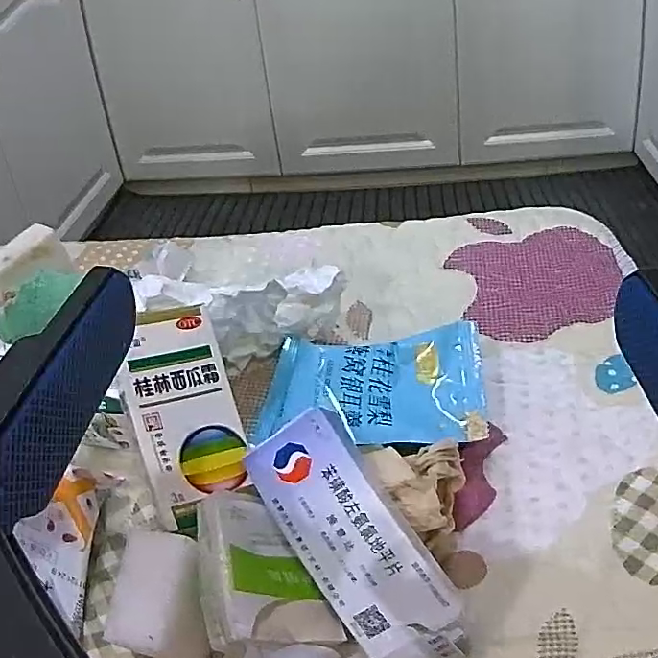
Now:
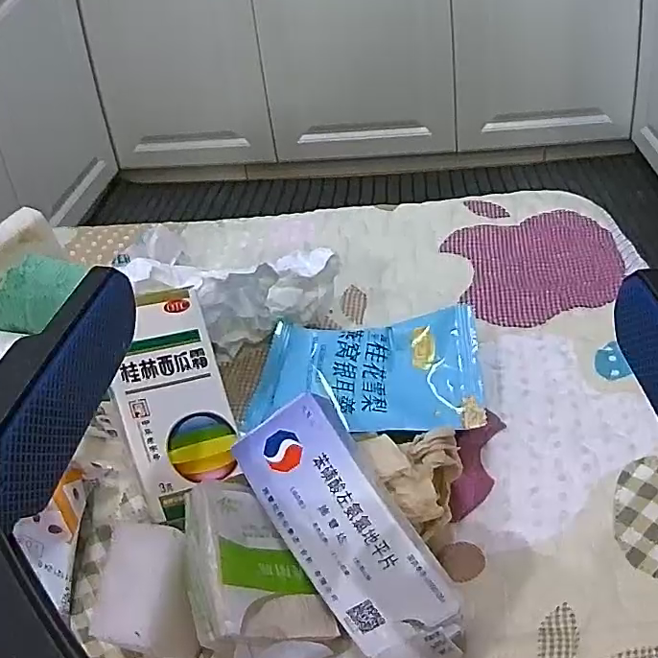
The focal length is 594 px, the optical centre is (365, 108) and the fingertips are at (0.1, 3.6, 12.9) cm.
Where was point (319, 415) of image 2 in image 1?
[327, 428]
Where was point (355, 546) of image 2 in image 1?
[362, 553]
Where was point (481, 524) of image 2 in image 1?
[484, 532]
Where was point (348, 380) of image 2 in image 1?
[354, 394]
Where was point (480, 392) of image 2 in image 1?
[482, 406]
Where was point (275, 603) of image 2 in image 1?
[285, 608]
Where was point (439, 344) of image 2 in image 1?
[443, 359]
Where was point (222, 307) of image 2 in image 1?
[231, 322]
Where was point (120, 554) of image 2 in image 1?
[132, 561]
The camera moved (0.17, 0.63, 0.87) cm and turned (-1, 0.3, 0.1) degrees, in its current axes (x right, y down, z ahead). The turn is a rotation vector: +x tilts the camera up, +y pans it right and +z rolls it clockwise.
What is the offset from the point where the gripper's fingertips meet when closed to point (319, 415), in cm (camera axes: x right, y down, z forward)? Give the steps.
Match in image 1: (327, 428)
Lens distortion: too large to triangulate
Depth by eye ≈ 21.7 cm
Right of the camera ≈ -1.8 cm
Down from the camera ≈ 12.4 cm
From the fingertips = (right, down, depth) - fingertips = (-1.8, 12.4, 21.7) - (0.1, 3.6, 12.9) = (-1.9, 8.8, 8.8) cm
Between the fingers? no
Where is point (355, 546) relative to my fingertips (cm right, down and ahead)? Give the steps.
Match in image 1: (362, 553)
Lens distortion: too large to triangulate
Depth by eye ≈ 18.1 cm
Right of the camera ≈ -0.4 cm
Down from the camera ≈ 16.7 cm
From the fingertips = (right, down, depth) - fingertips = (-0.4, 16.7, 18.1) - (0.1, 3.6, 12.9) = (-0.5, 13.1, 5.2) cm
Between the fingers? no
